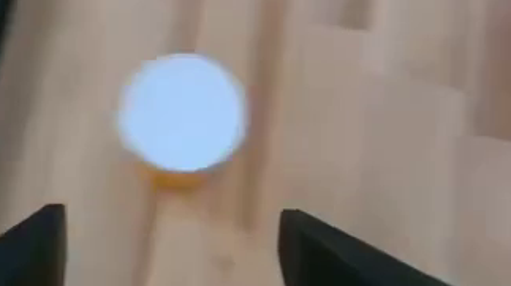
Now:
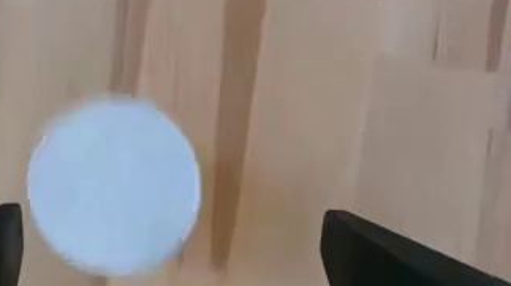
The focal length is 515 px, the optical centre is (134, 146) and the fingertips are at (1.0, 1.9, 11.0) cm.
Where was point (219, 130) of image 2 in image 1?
[247, 140]
